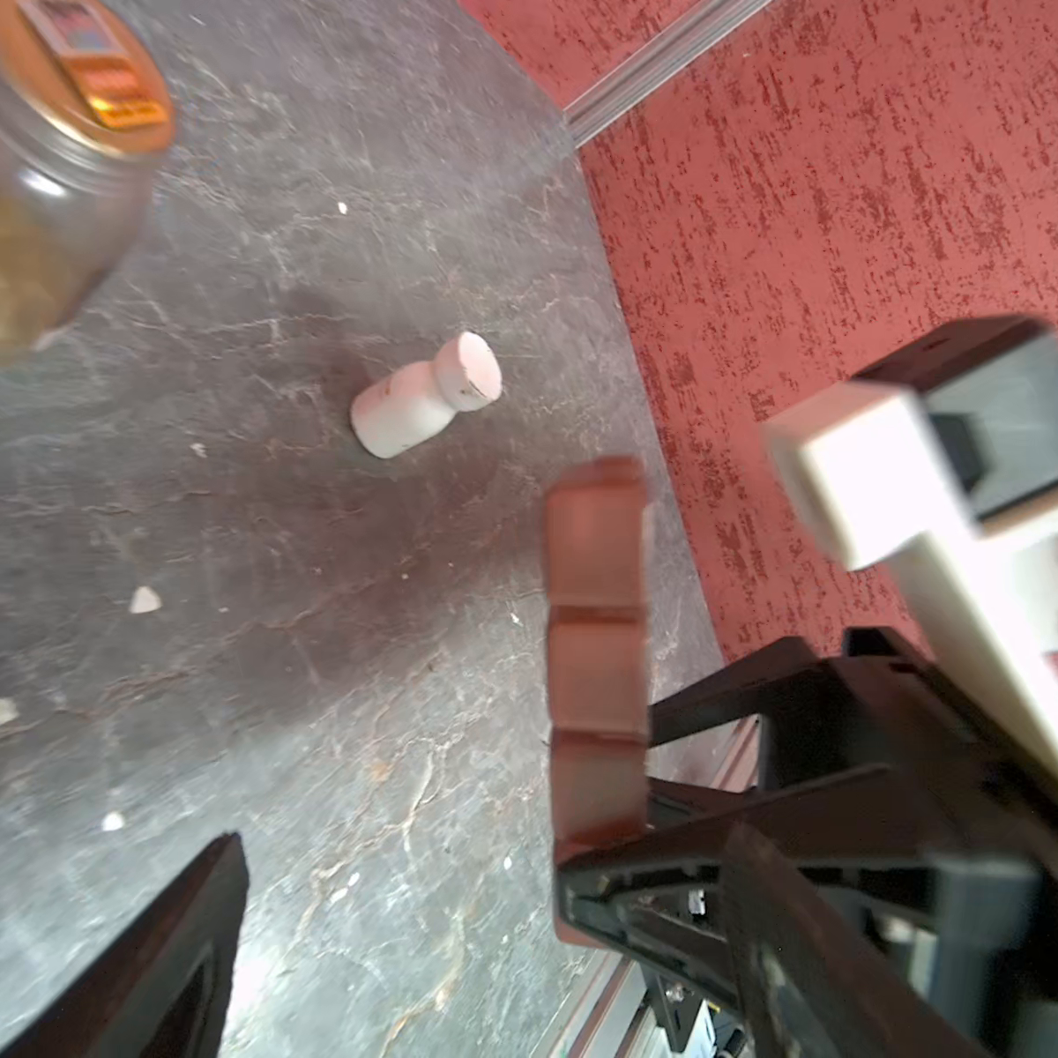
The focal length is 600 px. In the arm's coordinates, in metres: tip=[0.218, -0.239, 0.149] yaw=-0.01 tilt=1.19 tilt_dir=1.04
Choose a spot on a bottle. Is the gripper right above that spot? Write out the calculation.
Bottle: pixel (413, 413)
Where the gripper would land: (95, 867)
Offset right in the picture: about 0.075 m
Offset up in the picture: about 0.176 m
Picture right, in the arm's axes = (cos(yaw), sin(yaw)) = (cos(-0.01), sin(-0.01)) = (1.000, -0.010)
Picture up, in the arm's axes = (-sin(yaw), cos(yaw)) = (0.010, 1.000)
Move = offset right * picture right + offset up * picture up = 0.075 * (1.000, -0.010) + 0.176 * (0.010, 1.000) = (0.077, 0.175) m
Target = tip + move = (0.218, -0.239) + (0.077, 0.175) = (0.295, -0.064) m
Length of the move = sqrt(0.077^2 + 0.175^2) = 0.191 m
Lined up (within 0.02 m)? 0.191 >= 0.02, so no
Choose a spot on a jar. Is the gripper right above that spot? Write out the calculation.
Jar: pixel (2, 210)
Where the gripper would land: (95, 867)
Offset right in the picture: about -0.080 m
Offset up in the picture: about 0.125 m
Picture right, in the arm's axes = (cos(yaw), sin(yaw)) = (cos(-0.01), sin(-0.01)) = (1.000, -0.010)
Picture up, in the arm's axes = (-sin(yaw), cos(yaw)) = (0.010, 1.000)
Move = offset right * picture right + offset up * picture up = -0.080 * (1.000, -0.010) + 0.125 * (0.010, 1.000) = (-0.079, 0.126) m
Target = tip + move = (0.218, -0.239) + (-0.079, 0.126) = (0.139, -0.113) m
Length of the move = sqrt((-0.079)^2 + 0.126^2) = 0.149 m
Lined up (within 0.02 m)? 0.149 >= 0.02, so no
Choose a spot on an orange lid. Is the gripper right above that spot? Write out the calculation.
Orange lid: pixel (83, 64)
Where the gripper would land: (95, 867)
Offset right in the picture: about -0.080 m
Offset up in the picture: about 0.143 m
Picture right, in the arm's axes = (cos(yaw), sin(yaw)) = (cos(-0.01), sin(-0.01)) = (1.000, -0.010)
Picture up, in the arm's axes = (-sin(yaw), cos(yaw)) = (0.010, 1.000)
Move = offset right * picture right + offset up * picture up = -0.080 * (1.000, -0.010) + 0.143 * (0.010, 1.000) = (-0.079, 0.144) m
Target = tip + move = (0.218, -0.239) + (-0.079, 0.144) = (0.139, -0.095) m
Length of the move = sqrt((-0.079)^2 + 0.144^2) = 0.164 m
Lined up (within 0.02 m)? 0.164 >= 0.02, so no
